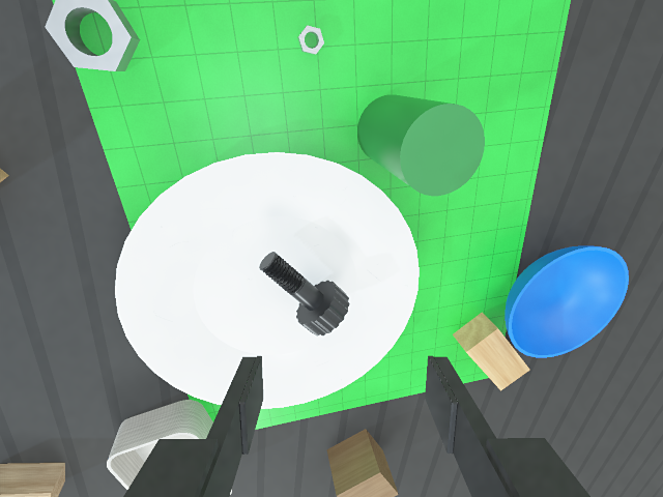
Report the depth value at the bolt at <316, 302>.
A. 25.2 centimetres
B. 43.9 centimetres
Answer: A. 25.2 centimetres
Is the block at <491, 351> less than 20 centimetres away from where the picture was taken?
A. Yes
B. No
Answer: B. No
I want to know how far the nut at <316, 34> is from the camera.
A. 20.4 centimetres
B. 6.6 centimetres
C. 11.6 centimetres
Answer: A. 20.4 centimetres
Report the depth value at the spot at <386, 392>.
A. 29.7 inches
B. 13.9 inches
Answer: B. 13.9 inches
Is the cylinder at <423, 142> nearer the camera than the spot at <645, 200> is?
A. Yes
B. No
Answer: A. Yes
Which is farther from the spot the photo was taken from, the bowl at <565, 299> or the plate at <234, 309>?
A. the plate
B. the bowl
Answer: B. the bowl
